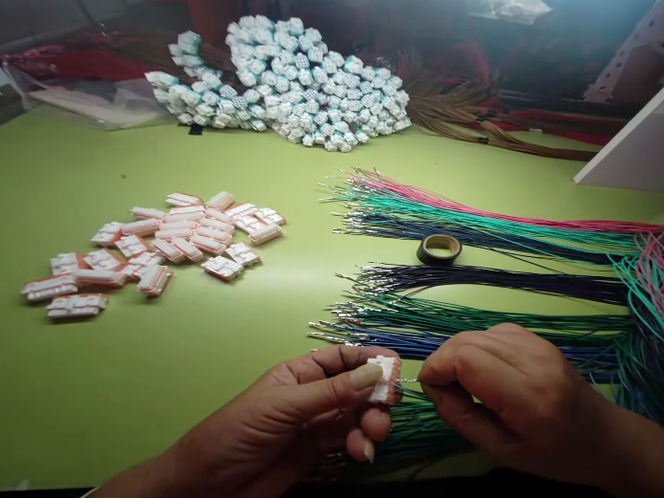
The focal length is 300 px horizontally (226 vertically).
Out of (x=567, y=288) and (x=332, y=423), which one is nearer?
(x=332, y=423)

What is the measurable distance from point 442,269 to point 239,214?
0.24 metres

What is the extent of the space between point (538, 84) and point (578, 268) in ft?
6.37

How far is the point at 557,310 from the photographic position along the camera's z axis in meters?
0.27

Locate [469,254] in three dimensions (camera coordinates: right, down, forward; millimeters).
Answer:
(158, 8, 321)

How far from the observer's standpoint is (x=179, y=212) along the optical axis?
360 mm

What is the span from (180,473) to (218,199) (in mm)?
307

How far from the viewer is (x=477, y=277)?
0.30 m

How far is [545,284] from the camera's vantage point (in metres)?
0.29

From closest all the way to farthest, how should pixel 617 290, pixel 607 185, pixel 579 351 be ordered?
pixel 579 351 → pixel 617 290 → pixel 607 185

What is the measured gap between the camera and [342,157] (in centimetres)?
46.9

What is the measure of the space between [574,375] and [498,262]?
195mm

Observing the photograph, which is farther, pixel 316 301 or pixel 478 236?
pixel 478 236

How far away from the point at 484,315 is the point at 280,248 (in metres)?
0.23

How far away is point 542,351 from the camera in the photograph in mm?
144

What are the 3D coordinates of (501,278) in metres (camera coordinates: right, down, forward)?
(0.183, 0.043, 0.293)

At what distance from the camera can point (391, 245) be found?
34.1 centimetres

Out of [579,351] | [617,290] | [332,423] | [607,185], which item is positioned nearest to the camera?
[332,423]

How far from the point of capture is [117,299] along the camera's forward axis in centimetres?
30.2

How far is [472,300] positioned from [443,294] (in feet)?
0.10

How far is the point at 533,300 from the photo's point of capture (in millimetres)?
274

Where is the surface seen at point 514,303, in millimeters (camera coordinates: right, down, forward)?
(186, 75, 272)

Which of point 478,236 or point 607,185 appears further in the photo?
point 607,185
